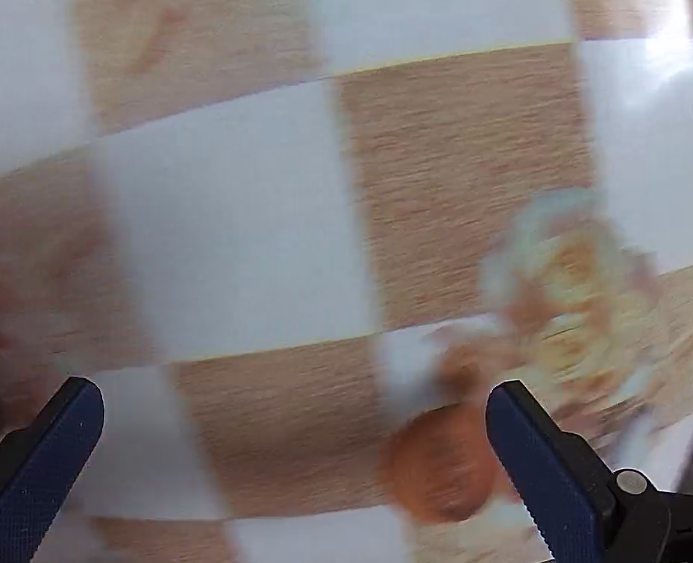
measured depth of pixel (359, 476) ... 13.1 cm.
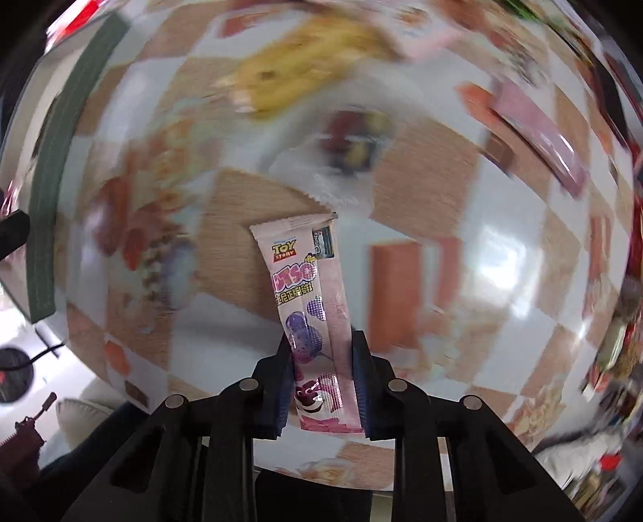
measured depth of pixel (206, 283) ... 9.7 cm.
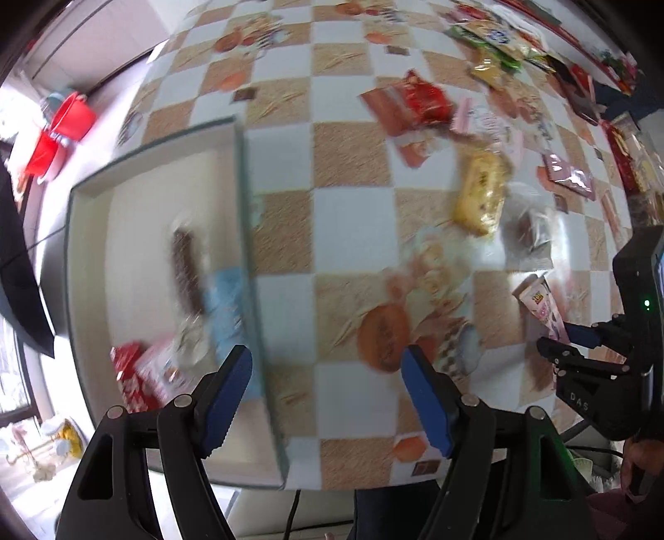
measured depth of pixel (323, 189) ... 17.2 cm.
